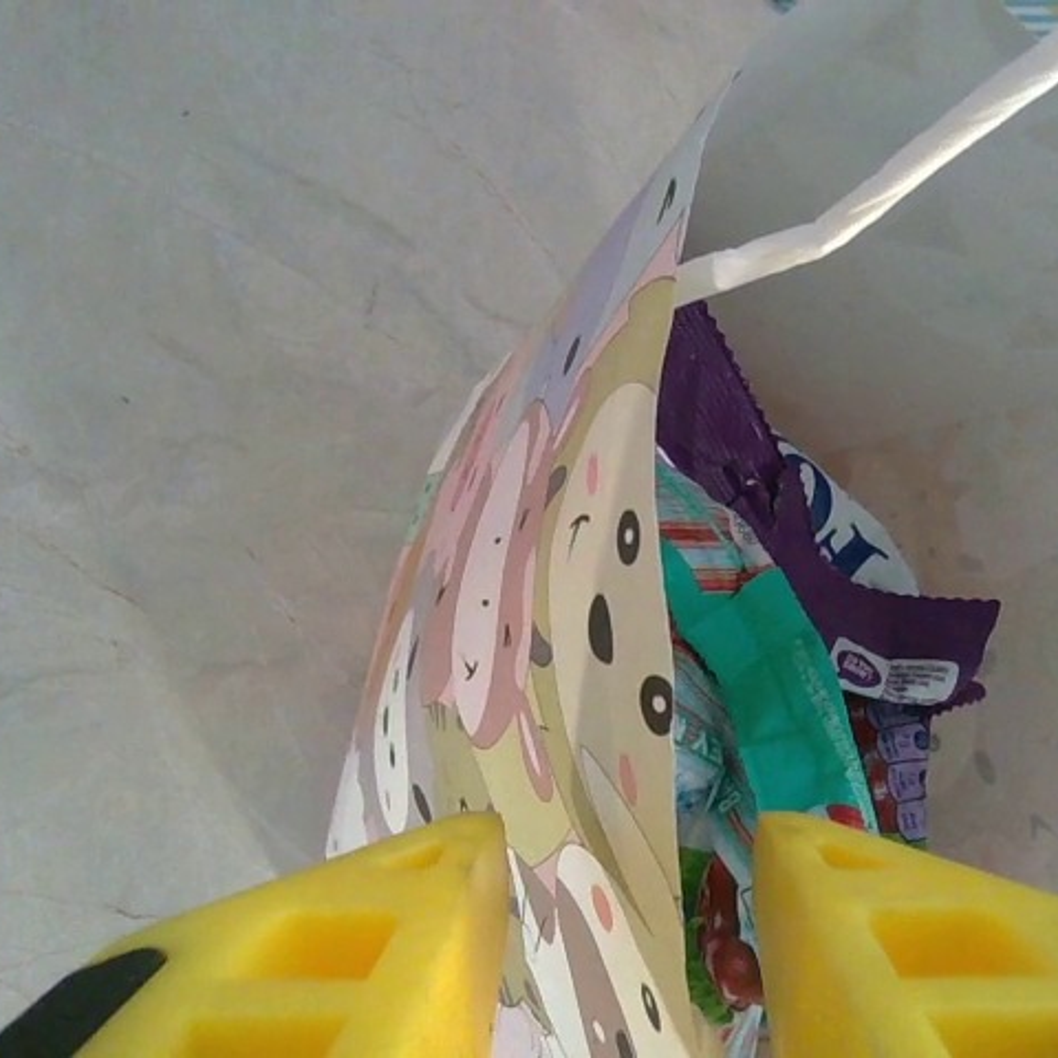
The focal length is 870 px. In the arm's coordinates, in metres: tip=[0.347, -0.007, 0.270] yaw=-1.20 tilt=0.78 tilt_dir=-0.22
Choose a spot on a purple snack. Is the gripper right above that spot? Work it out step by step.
Purple snack: pixel (810, 576)
Going straight down, the gripper lands at: (631, 859)
Gap right in the image ≈ 0.089 m
Gap up in the image ≈ 0.043 m
Image right, in the arm's axes = (cos(yaw), sin(yaw)) = (cos(-1.20), sin(-1.20)) = (0.362, -0.932)
Image up, in the arm's axes = (-sin(yaw), cos(yaw)) = (0.932, 0.362)
Move = gap right × image right + gap up × image up = 0.089 × (0.362, -0.932) + 0.043 × (0.932, 0.362) = (0.072, -0.067) m
New position = tip + move = (0.347, -0.007) + (0.072, -0.067) = (0.419, -0.074) m
Length of the move = √(0.072² + (-0.067)²) = 0.098 m
Lined up (within 0.02 m)? 0.098 ≥ 0.02, so no
